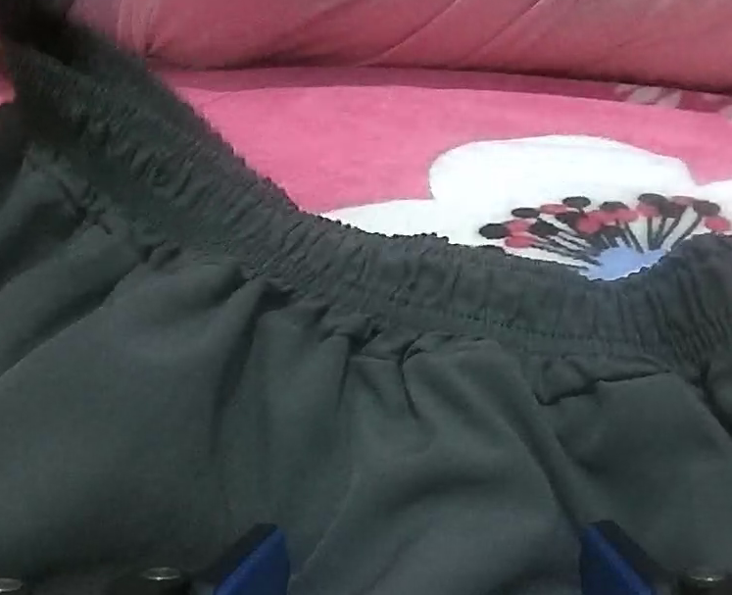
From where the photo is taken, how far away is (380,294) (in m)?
0.18

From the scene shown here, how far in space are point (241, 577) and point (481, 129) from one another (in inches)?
10.67

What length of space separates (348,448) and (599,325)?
0.07 m

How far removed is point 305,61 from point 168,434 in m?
0.32

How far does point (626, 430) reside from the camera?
14.5 centimetres

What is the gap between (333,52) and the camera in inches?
16.15

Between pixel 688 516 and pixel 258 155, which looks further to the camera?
pixel 258 155

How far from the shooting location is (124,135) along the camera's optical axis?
202 millimetres

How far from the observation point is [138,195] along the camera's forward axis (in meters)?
0.20

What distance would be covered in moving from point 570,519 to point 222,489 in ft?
0.24

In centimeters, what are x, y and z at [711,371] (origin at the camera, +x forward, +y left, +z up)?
(14.9, -7.6, -1.5)

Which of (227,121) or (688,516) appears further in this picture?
(227,121)

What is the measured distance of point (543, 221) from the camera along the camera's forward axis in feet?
0.87

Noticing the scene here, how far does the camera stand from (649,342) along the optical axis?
0.524 feet

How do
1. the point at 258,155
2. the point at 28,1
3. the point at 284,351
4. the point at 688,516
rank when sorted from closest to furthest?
the point at 688,516 < the point at 284,351 < the point at 28,1 < the point at 258,155

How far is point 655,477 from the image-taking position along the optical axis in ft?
0.45

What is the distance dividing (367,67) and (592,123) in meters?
0.14

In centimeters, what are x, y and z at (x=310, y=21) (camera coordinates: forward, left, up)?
(39.5, 3.4, 15.7)

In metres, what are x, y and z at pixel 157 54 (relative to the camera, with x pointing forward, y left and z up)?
(0.451, 0.139, 0.161)

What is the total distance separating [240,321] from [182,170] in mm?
54

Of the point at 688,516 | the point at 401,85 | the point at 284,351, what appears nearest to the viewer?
the point at 688,516

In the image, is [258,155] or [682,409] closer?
[682,409]

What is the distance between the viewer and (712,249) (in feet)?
0.52
